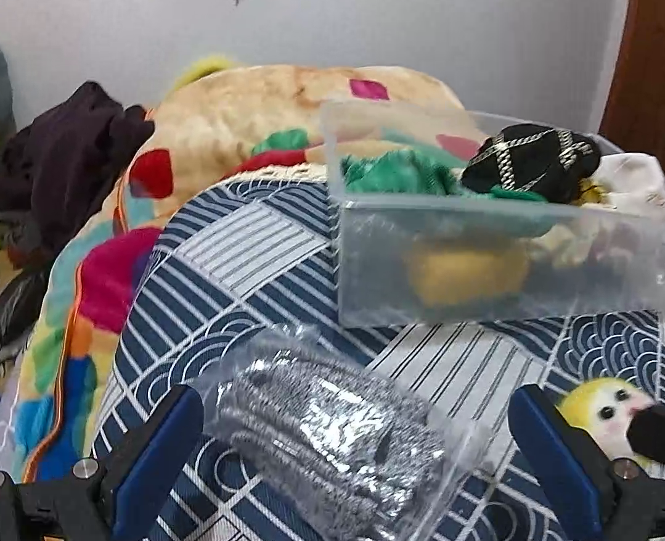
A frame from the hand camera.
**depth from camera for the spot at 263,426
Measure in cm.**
11.9 centimeters

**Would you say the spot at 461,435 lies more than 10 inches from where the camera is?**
no

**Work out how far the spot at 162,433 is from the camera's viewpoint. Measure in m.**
0.081 meters

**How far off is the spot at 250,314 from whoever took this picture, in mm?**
185 millimeters

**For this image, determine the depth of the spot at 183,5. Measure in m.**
1.071 meters

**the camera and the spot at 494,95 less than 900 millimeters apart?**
no

